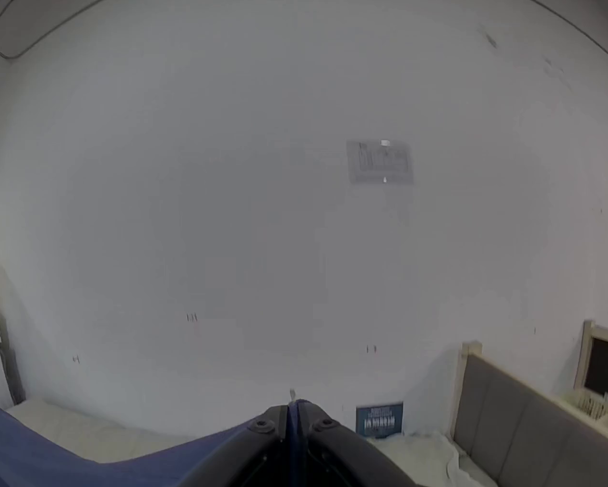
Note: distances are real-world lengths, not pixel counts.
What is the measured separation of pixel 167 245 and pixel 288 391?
2.166 ft

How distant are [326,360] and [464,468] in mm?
559

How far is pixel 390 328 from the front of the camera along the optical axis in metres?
0.836

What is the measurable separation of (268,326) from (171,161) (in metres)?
0.699

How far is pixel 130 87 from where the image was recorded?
968mm

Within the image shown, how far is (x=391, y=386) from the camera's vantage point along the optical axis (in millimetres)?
815

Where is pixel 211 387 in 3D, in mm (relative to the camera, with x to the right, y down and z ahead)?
(-329, 496, 829)

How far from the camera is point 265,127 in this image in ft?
3.002

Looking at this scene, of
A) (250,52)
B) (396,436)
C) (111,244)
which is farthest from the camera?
(250,52)

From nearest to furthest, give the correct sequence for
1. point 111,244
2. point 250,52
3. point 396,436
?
point 396,436
point 111,244
point 250,52

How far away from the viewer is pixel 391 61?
92.8 cm

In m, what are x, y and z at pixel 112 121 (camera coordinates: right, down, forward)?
(-0.829, -0.580, 0.952)

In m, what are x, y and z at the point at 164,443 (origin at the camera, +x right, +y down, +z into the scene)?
(-0.510, 0.697, 0.709)

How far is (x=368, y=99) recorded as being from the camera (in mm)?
913

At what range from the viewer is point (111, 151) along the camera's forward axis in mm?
936

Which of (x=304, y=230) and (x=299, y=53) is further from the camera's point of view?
(x=299, y=53)

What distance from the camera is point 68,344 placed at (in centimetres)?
86.3

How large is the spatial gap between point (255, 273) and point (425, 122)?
82.0cm

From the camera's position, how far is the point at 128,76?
977 millimetres

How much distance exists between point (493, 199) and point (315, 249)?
699 millimetres

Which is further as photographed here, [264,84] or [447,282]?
[264,84]

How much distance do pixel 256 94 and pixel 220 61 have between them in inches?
10.56

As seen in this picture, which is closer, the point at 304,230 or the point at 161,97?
the point at 304,230
